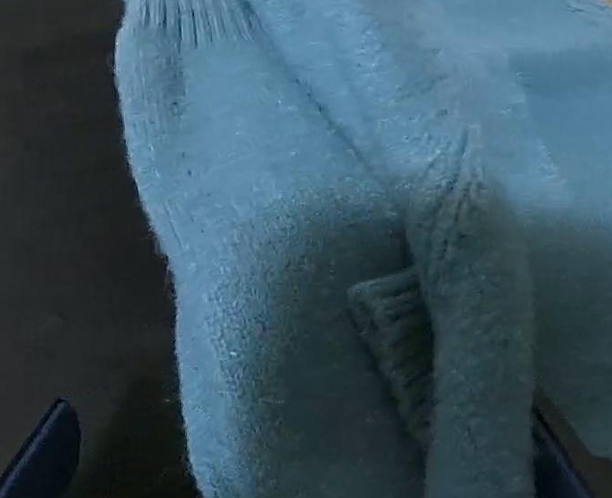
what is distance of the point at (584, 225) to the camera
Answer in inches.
5.0
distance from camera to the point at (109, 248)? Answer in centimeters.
16.6
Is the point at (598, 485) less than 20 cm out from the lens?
Yes.
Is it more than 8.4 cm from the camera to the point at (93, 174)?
Yes.
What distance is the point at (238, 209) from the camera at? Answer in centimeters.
9.7
